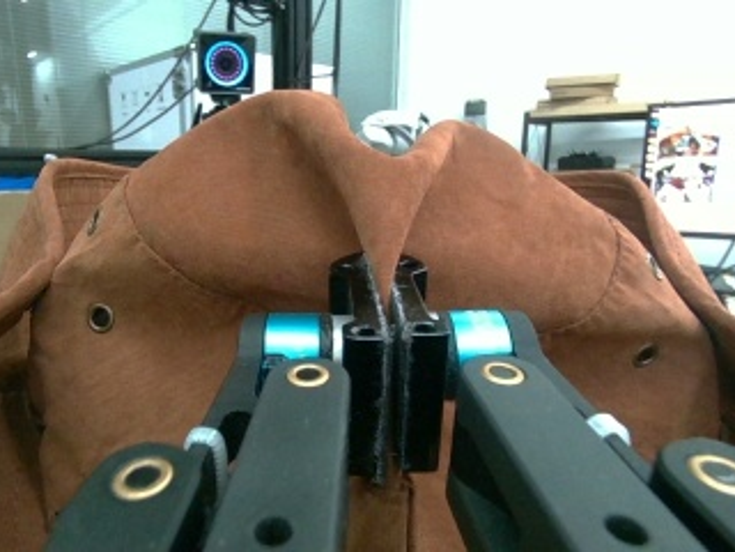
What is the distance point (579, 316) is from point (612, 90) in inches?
121.31

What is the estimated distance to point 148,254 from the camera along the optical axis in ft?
0.415

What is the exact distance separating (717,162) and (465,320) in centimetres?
165.4

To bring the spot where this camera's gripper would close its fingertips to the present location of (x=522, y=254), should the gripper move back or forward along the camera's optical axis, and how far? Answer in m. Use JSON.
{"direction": "forward", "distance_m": 0.028}

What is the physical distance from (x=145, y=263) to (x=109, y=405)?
41mm

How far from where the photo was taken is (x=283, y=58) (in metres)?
1.270

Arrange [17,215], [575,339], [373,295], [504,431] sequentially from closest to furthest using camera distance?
[504,431] → [373,295] → [575,339] → [17,215]

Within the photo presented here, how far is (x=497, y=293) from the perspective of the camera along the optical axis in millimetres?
137

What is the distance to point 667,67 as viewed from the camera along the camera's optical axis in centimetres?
276.9

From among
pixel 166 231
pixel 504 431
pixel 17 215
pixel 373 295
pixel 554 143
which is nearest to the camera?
pixel 504 431

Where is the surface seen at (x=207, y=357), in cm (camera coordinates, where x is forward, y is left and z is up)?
(13.4, 4.4, -2.2)

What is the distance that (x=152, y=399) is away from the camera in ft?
0.431

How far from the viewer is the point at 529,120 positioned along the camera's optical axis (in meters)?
2.959

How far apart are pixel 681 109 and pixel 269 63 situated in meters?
1.137

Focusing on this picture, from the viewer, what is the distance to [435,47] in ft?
11.447

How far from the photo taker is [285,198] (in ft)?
0.417

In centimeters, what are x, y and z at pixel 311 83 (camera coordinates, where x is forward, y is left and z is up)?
(132.2, 15.2, 51.3)

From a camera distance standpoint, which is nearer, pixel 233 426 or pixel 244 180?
pixel 233 426

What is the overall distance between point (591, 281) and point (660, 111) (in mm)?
1602

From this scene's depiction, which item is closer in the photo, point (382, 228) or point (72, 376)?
point (382, 228)

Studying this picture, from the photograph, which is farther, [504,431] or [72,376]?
[72,376]

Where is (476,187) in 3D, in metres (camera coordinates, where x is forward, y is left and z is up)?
(0.143, -0.030, 0.025)

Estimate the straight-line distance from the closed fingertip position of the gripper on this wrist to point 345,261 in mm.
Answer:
12

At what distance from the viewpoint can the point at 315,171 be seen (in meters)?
0.124

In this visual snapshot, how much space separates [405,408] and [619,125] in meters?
3.344

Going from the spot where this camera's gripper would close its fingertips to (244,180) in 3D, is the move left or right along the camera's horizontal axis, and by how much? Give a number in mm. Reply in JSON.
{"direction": "left", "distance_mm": 31}

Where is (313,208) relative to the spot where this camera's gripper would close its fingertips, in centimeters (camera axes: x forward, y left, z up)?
(1.3, 1.2, 2.3)
